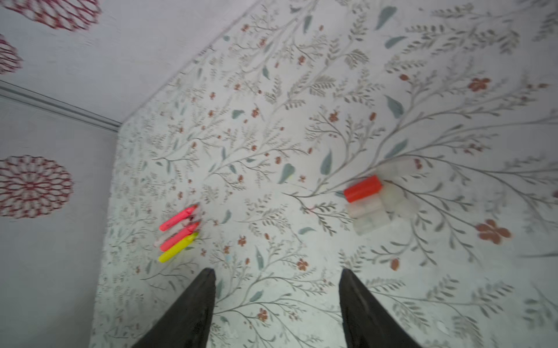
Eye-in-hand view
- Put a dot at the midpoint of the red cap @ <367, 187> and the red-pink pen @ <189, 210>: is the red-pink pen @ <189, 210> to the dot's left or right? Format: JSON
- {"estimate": "left"}
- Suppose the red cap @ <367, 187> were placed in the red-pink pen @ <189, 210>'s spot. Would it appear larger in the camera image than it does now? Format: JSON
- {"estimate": "no"}
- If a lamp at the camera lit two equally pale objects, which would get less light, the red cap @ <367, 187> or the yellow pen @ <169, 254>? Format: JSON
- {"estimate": "the yellow pen"}
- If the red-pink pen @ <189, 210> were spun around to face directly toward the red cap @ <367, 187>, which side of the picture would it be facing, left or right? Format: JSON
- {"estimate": "right"}
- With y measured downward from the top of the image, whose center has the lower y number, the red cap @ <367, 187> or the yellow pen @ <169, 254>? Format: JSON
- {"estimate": "the red cap"}
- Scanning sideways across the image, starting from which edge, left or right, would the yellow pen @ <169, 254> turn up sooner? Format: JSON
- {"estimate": "left"}
